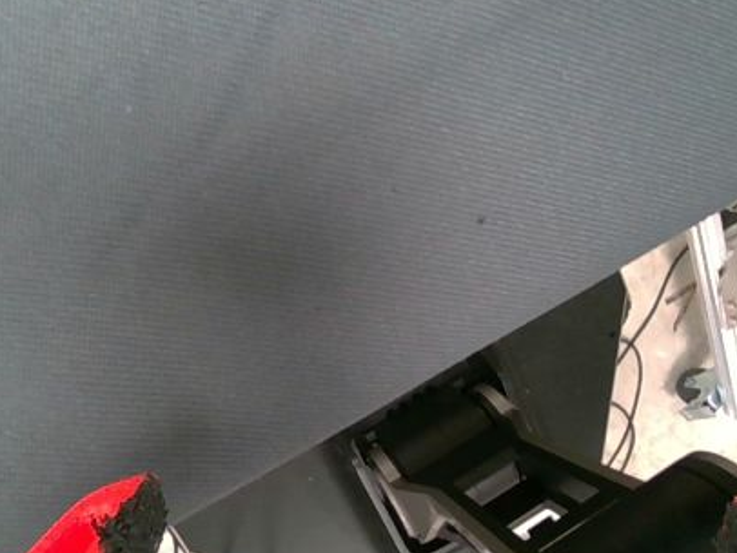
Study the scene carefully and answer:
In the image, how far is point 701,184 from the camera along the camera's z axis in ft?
0.522

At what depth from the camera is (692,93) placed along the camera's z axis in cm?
15.3

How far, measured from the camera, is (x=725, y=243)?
1118mm

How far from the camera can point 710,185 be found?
160 millimetres

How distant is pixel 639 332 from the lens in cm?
119.0

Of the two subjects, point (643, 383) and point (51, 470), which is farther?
point (643, 383)

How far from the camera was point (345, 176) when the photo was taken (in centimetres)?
13.1

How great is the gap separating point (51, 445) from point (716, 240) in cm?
116.2

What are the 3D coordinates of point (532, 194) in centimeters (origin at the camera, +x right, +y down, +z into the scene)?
(3.4, -1.6, 14.6)

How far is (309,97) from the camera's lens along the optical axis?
0.126m

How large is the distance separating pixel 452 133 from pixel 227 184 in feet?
0.143

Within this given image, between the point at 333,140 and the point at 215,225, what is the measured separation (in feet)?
0.085

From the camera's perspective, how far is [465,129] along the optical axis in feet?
0.451

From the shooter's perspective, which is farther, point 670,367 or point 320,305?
point 670,367

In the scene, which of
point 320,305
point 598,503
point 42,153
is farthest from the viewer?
point 598,503

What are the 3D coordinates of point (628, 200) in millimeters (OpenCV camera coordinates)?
(56, -16, 154)

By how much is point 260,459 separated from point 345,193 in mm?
54

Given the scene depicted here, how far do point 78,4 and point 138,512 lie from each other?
7.7 cm

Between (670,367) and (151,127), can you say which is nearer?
(151,127)

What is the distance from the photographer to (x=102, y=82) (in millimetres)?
115

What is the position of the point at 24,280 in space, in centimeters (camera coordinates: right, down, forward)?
(-5.6, 0.1, 11.6)

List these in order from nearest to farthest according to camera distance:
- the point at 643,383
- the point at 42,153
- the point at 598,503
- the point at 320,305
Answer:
the point at 42,153 → the point at 320,305 → the point at 598,503 → the point at 643,383
